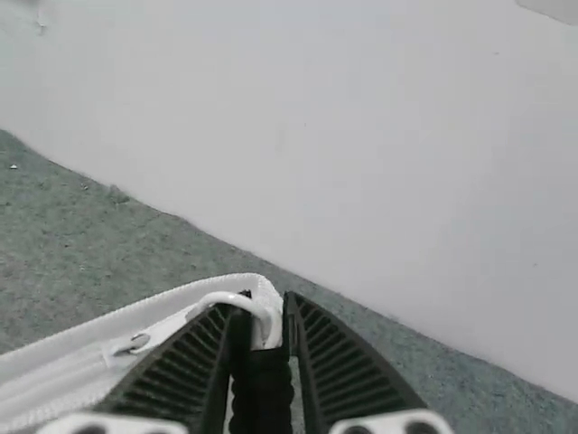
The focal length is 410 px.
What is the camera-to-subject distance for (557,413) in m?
0.398

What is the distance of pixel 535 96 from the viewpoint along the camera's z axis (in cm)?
32.1

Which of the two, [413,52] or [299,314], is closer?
[299,314]

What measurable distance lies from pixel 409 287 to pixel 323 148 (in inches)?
6.82

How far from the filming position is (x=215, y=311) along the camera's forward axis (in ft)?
0.377

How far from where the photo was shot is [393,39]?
34.2 centimetres

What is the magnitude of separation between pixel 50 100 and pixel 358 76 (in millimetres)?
399

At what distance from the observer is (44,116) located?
532 millimetres

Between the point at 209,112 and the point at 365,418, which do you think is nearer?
the point at 365,418

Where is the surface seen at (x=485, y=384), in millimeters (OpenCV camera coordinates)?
(188, 167, 408)

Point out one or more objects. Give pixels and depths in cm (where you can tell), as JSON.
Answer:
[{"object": "pale wall", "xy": [361, 136], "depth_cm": 38.6}, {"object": "pull ring", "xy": [237, 303]}]

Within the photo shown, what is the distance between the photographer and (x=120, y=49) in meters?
0.450

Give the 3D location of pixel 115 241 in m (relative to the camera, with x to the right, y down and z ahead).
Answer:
(-0.206, 0.028, 0.462)

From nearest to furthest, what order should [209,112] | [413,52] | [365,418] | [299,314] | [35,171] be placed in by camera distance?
[365,418] < [299,314] < [413,52] < [209,112] < [35,171]

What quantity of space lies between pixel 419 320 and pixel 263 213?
0.208m

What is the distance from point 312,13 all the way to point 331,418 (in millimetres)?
358

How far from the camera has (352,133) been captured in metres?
0.388

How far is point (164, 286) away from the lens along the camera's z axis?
1.381ft
